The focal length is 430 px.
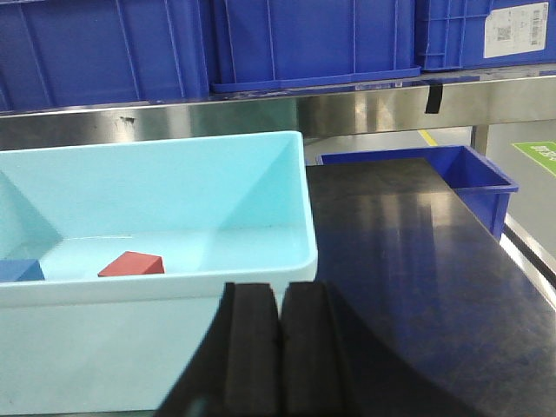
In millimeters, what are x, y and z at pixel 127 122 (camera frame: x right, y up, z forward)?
(-206, 96, 590)

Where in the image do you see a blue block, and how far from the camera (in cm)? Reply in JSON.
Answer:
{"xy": [19, 270], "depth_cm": 34.7}

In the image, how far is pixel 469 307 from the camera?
1.062ft

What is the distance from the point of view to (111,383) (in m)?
0.240

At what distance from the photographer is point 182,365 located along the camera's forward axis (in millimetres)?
239

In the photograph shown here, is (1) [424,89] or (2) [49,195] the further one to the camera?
(1) [424,89]

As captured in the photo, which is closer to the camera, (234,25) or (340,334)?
(340,334)

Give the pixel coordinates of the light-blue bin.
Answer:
[261,270]

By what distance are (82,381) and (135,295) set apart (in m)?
0.068

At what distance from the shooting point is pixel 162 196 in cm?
44.3

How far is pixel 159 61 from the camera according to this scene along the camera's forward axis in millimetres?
644

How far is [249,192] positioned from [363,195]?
153 mm

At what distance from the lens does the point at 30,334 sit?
0.227 meters

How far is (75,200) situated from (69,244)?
48 millimetres

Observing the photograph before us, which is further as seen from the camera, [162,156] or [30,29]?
[30,29]

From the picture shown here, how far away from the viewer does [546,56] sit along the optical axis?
0.743 m

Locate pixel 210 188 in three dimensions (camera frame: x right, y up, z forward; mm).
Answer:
(-68, 5, 439)

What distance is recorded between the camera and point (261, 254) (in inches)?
16.04

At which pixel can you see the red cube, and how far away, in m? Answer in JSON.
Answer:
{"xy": [133, 263], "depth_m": 0.342}

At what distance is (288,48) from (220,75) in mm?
129
